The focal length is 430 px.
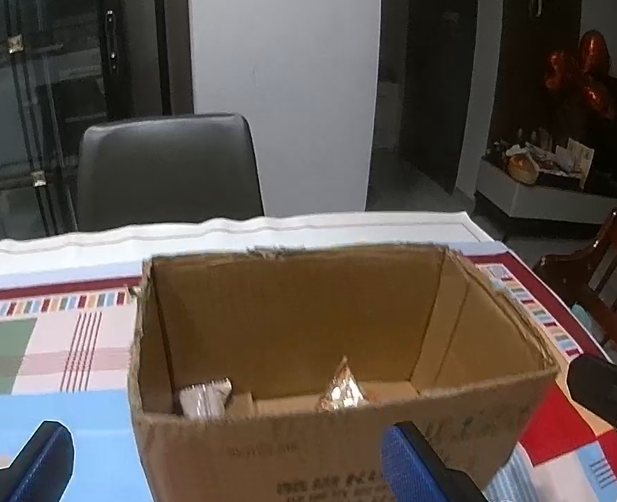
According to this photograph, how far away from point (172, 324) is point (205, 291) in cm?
3.8

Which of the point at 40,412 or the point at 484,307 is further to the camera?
the point at 40,412

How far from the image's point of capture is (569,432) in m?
0.35

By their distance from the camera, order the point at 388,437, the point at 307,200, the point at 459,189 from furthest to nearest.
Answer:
the point at 459,189 > the point at 307,200 > the point at 388,437

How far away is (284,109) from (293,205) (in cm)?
34.6

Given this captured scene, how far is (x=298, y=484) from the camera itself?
0.20 metres

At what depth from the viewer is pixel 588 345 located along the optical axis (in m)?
0.47

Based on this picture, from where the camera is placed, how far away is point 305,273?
0.31 metres

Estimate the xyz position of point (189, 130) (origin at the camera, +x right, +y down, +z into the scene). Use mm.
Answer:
(-239, -258, 855)

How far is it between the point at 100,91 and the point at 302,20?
2.282 feet

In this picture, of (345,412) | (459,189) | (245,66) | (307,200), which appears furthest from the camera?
(459,189)

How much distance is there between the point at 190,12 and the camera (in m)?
1.10

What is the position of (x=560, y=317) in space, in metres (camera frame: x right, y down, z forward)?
(0.353, 0.076, 0.518)

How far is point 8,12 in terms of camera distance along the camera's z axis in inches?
39.29

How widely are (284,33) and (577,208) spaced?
2.06 m

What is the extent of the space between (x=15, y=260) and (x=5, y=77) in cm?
101.2

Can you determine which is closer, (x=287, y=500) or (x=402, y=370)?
(x=287, y=500)

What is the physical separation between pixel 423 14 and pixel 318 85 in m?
2.33

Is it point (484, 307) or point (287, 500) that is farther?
point (484, 307)

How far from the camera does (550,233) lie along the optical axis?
2401 mm

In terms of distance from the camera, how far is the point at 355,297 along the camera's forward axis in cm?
33.0

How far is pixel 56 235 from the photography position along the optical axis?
145.3 cm

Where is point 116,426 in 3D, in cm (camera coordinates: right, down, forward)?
(-16.1, 14.8, 31.7)
